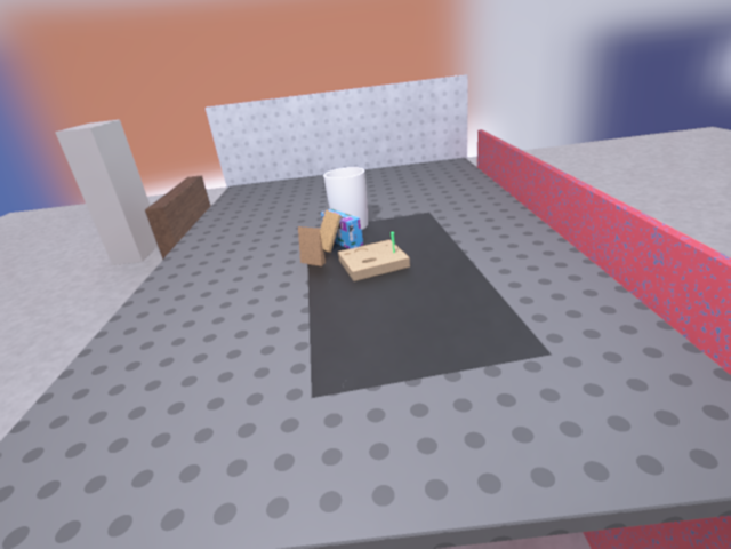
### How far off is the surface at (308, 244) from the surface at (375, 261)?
174 mm.

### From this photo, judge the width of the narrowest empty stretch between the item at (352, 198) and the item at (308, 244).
176 mm.

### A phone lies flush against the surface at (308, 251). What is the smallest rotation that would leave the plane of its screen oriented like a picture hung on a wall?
11°.

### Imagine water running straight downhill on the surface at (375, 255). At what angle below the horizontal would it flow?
4°.

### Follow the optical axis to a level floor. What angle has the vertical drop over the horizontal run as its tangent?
27°.

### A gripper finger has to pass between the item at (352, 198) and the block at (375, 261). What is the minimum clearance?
158 mm.

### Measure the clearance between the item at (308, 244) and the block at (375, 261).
35 mm.

